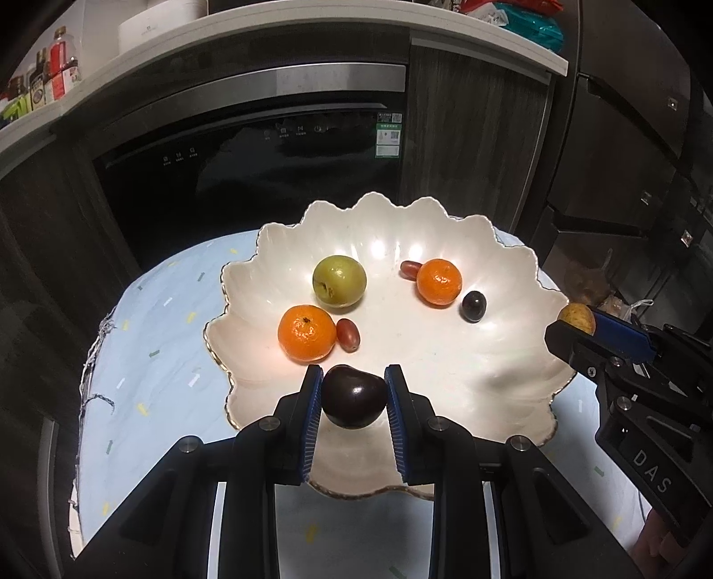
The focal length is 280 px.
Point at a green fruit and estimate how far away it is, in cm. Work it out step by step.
Pixel: (339, 281)
Edge pixels: (312, 287), (366, 276)
Size in the image = √((366 - 312)² + (287 - 276)²) = 55 px
Actual size ≈ 4.8 cm
Distance = focal length × actual size / size in the image = 280 × 4.8 / 55 = 24.4 cm
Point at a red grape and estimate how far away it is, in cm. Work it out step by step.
Pixel: (347, 335)
Edge pixels: (346, 318), (350, 353)
Size in the image = √((350 - 346)² + (353 - 318)²) = 35 px
Actual size ≈ 2.8 cm
Distance = focal length × actual size / size in the image = 280 × 2.8 / 35 = 22.4 cm
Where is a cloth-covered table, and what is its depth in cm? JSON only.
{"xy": [146, 356], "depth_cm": 22.0}
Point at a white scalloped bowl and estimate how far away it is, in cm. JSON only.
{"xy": [512, 276], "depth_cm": 23.4}
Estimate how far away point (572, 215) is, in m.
0.445
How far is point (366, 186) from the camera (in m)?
0.477
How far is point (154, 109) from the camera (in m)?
0.273
